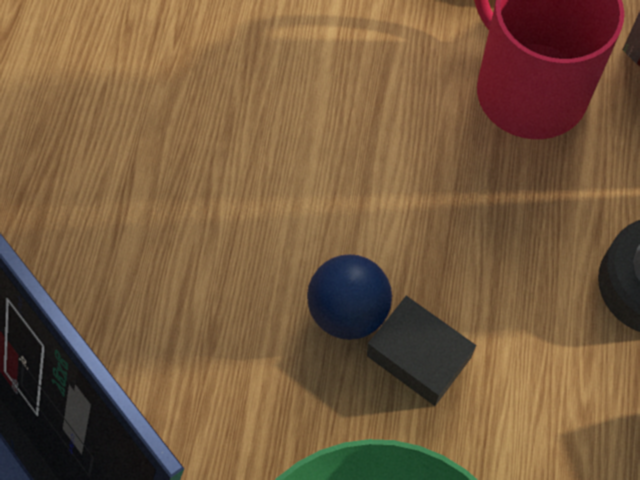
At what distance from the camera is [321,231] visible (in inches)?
28.21

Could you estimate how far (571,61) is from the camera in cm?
65.0

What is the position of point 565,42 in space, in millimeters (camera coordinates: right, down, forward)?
(185, -149, 756)

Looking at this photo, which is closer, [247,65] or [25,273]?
[25,273]

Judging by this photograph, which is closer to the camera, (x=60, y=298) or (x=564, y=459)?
(x=564, y=459)

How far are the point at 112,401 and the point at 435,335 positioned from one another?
0.254 m

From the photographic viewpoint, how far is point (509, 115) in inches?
28.55

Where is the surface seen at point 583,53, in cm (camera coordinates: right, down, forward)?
(19.6, -13.9, 74.6)

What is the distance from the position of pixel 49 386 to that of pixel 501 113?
0.382 m

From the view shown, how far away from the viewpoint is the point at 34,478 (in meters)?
0.627

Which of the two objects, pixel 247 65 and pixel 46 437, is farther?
pixel 247 65

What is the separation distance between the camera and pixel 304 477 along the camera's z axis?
1.977 ft

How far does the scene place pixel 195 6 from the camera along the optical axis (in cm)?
79.7

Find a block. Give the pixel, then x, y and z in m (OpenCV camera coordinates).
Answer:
(420, 350), at (0.065, 0.072, 0.650)

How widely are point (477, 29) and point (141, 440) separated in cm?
46.1

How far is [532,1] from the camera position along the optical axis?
722 millimetres

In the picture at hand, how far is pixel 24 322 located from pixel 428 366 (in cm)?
26.1

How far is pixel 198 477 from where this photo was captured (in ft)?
2.128
